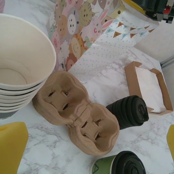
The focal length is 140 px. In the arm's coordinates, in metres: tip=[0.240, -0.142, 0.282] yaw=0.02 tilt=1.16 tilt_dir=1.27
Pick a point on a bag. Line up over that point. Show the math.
Bag: pixel (75, 32)
Spot straight below the gripper: (18, 155)
Offset right in the image ≈ 0.026 m
Offset up in the image ≈ 0.248 m
Image right, in the arm's axes = (cos(yaw), sin(yaw)) = (cos(0.02), sin(0.02)) = (1.000, 0.020)
Image up, in the arm's axes = (-sin(yaw), cos(yaw)) = (-0.020, 1.000)
Move = offset right * image right + offset up * image up = 0.026 * (1.000, 0.020) + 0.248 * (-0.020, 1.000) = (0.021, 0.249) m
New position = tip + move = (0.240, -0.142) + (0.021, 0.249) = (0.261, 0.107) m
Length of the move = sqrt(0.021^2 + 0.249^2) = 0.250 m
Lined up already (within 0.02 m)? 0.250 >= 0.02, so no
